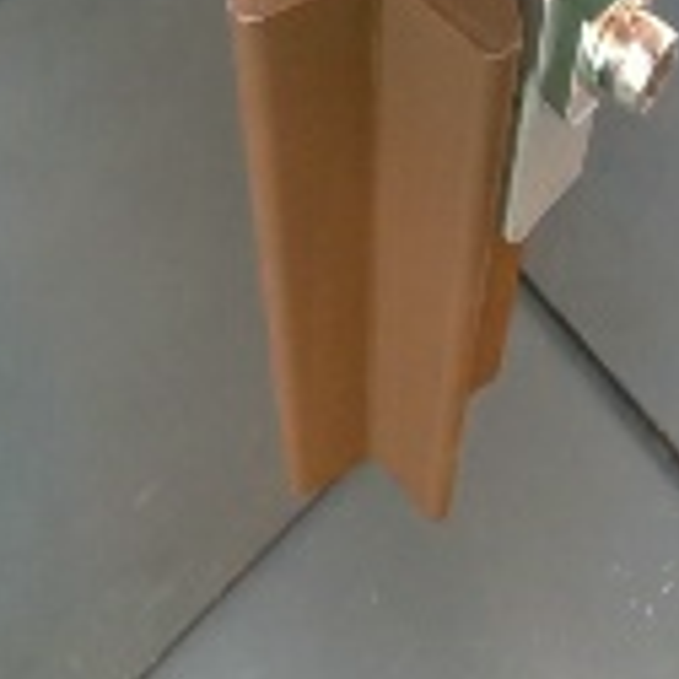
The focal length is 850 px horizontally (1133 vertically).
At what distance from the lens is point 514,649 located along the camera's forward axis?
14.94 inches

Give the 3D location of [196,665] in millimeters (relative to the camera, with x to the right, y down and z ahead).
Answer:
(-62, 107, 382)

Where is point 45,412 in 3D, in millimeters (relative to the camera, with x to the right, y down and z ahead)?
(-115, 21, 339)

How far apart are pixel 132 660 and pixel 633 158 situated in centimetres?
29.0

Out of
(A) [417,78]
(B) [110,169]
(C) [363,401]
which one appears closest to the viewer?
(A) [417,78]

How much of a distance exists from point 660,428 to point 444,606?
0.410ft

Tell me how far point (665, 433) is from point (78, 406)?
271 mm

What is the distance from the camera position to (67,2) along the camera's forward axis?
0.322m

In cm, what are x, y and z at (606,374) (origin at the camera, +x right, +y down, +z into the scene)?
(13.7, 1.3, 43.0)

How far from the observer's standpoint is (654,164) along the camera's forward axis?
0.401 meters

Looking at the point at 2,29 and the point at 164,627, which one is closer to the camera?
the point at 2,29

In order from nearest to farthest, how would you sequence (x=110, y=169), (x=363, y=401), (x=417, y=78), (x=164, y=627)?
(x=417, y=78) → (x=363, y=401) → (x=110, y=169) → (x=164, y=627)

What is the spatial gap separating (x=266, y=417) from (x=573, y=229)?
173mm

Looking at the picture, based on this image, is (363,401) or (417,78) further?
(363,401)

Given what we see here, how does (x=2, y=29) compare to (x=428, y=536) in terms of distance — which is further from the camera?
(x=428, y=536)

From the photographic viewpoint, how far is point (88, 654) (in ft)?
1.183

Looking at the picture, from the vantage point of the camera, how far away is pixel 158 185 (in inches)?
13.68

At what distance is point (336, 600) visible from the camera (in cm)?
39.0

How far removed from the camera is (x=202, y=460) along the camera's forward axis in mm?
372

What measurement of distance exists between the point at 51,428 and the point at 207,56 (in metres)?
0.129

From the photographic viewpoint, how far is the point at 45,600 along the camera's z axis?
13.74 inches

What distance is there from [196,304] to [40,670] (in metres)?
0.127

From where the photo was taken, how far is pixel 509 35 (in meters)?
0.108
